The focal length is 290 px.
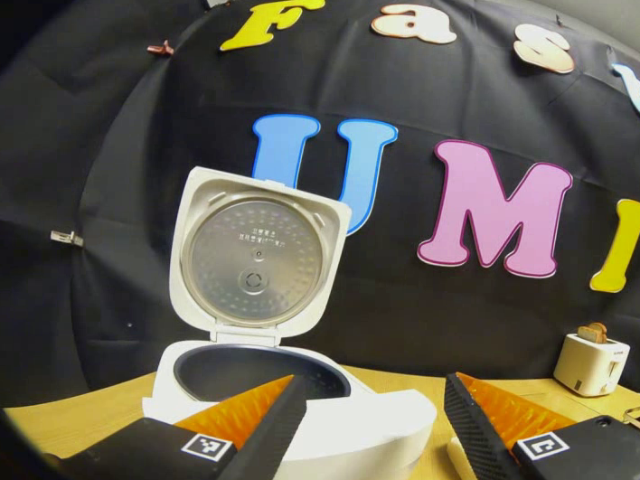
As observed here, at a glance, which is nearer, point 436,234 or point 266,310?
point 266,310

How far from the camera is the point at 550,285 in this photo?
0.510 m

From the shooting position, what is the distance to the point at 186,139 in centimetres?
66.9

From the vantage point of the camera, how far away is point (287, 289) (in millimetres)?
400

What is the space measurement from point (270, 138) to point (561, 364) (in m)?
0.989

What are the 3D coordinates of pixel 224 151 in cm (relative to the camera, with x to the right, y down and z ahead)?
(-23.6, -23.8, 64.2)

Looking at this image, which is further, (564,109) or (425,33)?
(425,33)

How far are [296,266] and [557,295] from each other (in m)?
0.611

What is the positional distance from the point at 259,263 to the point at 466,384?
0.312 m

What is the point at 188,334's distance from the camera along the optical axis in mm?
695

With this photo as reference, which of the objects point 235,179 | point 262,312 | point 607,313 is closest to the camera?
point 235,179

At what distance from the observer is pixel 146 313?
0.661m

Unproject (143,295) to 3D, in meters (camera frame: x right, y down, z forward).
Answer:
(-0.483, 0.156, 0.661)

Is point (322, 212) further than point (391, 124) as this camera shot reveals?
No

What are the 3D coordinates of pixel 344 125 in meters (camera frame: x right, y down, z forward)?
(0.045, -0.285, 0.586)

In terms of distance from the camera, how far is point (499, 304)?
55.6cm

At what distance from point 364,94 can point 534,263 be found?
588mm

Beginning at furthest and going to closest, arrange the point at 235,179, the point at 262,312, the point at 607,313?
the point at 607,313 → the point at 262,312 → the point at 235,179

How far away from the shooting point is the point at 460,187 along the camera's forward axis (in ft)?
1.765

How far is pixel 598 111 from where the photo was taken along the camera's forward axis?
0.435m

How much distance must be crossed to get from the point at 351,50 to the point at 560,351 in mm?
1072

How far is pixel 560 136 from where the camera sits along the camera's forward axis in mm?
479

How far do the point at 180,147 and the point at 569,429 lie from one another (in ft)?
2.777
